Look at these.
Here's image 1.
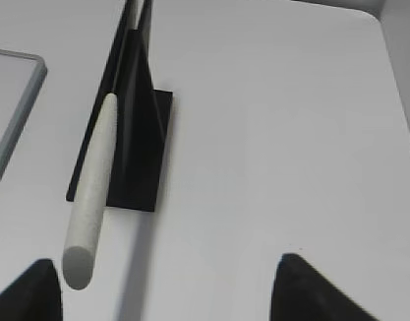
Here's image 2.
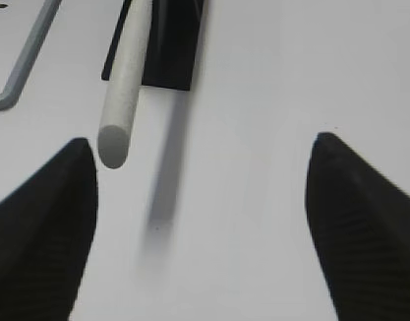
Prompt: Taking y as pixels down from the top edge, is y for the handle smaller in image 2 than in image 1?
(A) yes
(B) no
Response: A

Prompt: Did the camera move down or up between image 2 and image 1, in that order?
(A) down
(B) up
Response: B

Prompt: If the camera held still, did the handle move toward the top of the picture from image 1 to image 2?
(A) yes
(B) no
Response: A

